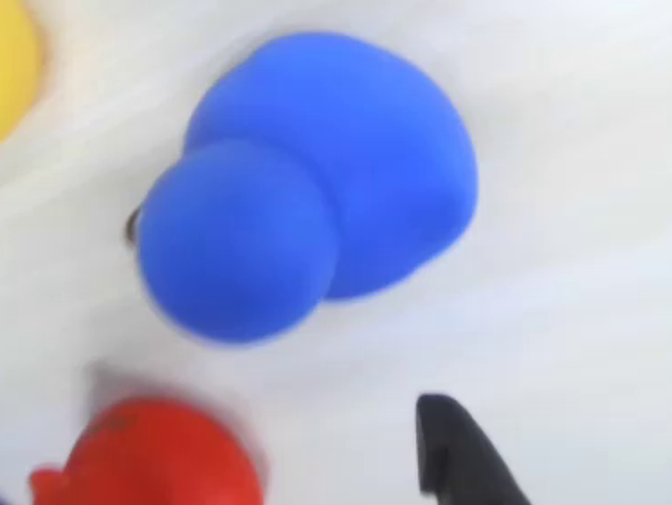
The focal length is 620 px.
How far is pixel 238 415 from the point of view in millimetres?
145

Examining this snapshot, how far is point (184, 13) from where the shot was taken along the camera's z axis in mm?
104

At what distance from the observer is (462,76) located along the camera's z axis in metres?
0.106

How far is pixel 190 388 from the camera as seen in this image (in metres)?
0.143

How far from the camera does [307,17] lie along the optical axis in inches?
4.06

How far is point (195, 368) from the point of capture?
141 mm
